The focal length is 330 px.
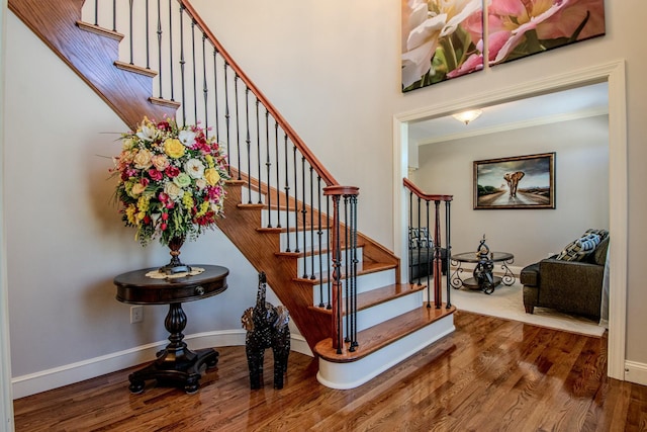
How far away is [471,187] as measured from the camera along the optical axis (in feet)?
20.4

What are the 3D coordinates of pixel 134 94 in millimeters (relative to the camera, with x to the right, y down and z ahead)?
(-1329, -855, 2355)

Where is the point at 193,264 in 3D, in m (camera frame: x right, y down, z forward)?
(-1.00, 0.37, 2.57)

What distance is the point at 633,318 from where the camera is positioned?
208 cm

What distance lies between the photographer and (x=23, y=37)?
2.00m

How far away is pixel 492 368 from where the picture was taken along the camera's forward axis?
228cm

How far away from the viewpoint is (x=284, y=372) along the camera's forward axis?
212cm

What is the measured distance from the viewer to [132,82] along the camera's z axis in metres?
2.34

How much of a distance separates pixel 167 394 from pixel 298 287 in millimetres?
1032

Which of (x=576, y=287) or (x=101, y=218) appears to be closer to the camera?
(x=101, y=218)

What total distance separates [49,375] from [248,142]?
6.54 feet

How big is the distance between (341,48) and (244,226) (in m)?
2.16

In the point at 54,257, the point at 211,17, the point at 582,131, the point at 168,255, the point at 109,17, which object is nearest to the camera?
the point at 54,257

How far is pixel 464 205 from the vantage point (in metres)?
6.31

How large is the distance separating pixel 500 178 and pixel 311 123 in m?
3.89

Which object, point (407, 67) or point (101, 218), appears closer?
point (101, 218)

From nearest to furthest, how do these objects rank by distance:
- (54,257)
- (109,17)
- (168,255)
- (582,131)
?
(54,257) < (168,255) < (109,17) < (582,131)

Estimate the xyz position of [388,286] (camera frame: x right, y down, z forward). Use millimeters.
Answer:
(592, 643, 3035)

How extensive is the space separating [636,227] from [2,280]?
2928mm

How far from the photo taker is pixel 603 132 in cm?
491

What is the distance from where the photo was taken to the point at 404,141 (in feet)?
10.5

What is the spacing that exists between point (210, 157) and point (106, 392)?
1.55m

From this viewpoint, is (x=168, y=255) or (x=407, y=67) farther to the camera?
(x=407, y=67)
